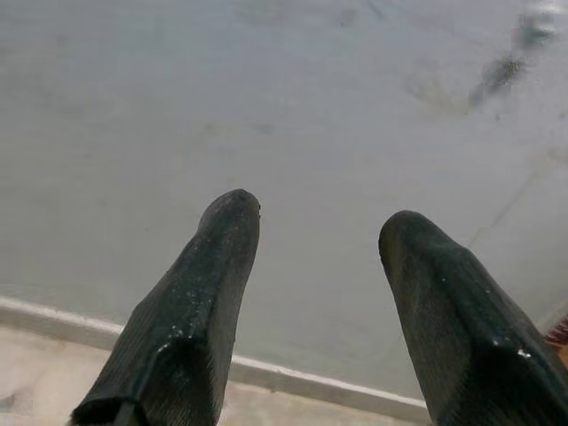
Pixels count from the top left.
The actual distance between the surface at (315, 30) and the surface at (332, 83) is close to 7.9 cm.
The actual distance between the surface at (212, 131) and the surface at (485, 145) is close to 45.4 cm.
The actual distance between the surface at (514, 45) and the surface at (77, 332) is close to 104.6 cm.
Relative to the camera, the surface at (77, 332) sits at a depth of 86.9 cm.
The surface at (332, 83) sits 54.8 cm from the camera.
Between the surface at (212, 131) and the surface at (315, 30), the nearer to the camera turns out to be the surface at (315, 30).
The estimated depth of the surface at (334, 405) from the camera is 97.8 cm.
